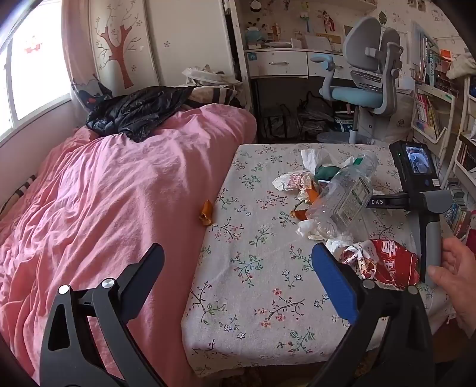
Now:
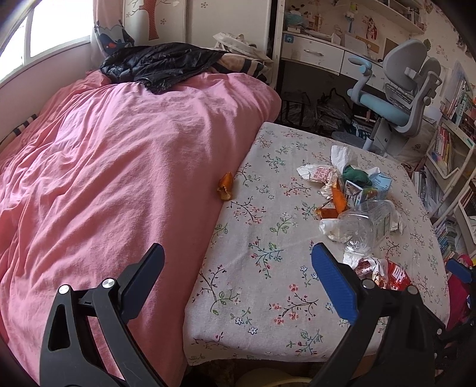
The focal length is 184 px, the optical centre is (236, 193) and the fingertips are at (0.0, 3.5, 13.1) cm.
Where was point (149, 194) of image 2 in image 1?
[139, 232]
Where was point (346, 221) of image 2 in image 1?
[323, 219]
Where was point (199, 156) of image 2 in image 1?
[178, 192]
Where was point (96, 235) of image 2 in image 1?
[101, 270]
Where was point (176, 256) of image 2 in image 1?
[167, 279]
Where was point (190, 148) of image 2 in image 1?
[169, 186]
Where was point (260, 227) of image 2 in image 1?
[239, 242]
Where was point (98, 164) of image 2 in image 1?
[95, 214]
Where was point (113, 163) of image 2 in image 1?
[107, 211]
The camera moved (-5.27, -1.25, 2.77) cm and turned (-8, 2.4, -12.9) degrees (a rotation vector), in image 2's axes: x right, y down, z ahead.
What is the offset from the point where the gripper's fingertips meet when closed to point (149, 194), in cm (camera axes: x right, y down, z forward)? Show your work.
Match in image 1: (139, 232)
Lens distortion: too large to triangulate
Depth by eye ≈ 21.7 cm
Right of the camera ≈ -11.2 cm
Down from the camera ≈ 0.1 cm
Offset = (right, down, depth) - fingertips = (-11.2, 0.1, 21.7) - (0.0, 3.5, 13.1) = (-11.2, -3.4, 8.6) cm
If I closed now, would that point be between the fingertips? no
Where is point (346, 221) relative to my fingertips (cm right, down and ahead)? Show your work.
Match in image 1: (323, 219)
Lens distortion: too large to triangulate
Depth by eye ≈ 21.5 cm
Right of the camera ≈ 14.8 cm
Down from the camera ≈ 3.8 cm
Offset = (right, down, depth) - fingertips = (14.8, 3.8, 21.5) - (0.0, 3.5, 13.1) = (14.8, 0.3, 8.4) cm
If I closed now, would that point be between the fingertips? no
